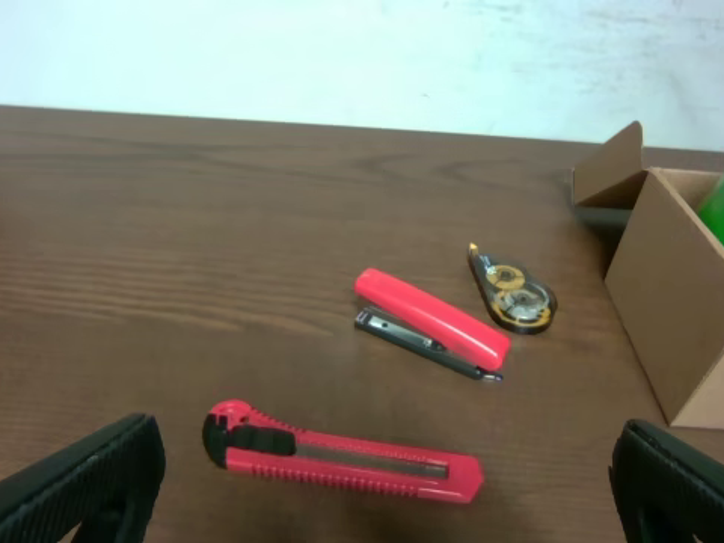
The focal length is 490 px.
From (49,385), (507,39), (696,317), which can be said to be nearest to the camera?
(696,317)

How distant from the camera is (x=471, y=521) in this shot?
0.233 metres

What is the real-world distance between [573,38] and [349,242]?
13.63 inches

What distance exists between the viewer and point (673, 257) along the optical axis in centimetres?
28.1

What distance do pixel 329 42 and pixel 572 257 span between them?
0.348 m

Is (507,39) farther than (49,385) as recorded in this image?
Yes

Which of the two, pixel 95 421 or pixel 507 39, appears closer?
pixel 95 421

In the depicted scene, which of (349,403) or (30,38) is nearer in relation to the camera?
(349,403)

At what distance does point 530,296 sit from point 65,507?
12.41 inches

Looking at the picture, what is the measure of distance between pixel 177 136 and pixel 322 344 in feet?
1.192

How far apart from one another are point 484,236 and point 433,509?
24.8 centimetres

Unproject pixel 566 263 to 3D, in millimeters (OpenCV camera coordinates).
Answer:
(169, -7, 395)

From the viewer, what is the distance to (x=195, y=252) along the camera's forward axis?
0.394 meters

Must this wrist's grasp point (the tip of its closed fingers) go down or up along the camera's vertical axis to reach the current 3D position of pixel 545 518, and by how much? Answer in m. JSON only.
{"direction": "down", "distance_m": 0.087}

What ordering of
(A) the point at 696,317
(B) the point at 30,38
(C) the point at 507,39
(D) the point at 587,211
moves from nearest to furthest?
1. (A) the point at 696,317
2. (D) the point at 587,211
3. (C) the point at 507,39
4. (B) the point at 30,38

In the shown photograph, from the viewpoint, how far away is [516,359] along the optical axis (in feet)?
1.027

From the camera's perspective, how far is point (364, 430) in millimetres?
271

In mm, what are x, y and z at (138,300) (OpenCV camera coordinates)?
(-156, 21, 349)

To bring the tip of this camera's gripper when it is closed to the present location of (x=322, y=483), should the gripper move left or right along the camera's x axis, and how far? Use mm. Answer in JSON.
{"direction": "left", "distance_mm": 23}

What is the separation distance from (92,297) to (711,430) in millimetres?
407

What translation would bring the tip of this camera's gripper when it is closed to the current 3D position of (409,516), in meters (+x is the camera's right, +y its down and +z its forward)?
(0.019, 0.084, 0.139)

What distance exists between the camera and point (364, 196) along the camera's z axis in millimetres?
469

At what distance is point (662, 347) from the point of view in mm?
286

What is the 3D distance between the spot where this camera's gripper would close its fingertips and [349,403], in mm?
195

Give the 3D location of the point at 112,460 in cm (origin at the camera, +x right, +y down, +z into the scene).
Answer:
(-4.2, 3.2, 8.4)

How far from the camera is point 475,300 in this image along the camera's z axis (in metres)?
0.357

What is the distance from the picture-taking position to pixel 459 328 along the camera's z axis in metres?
0.288
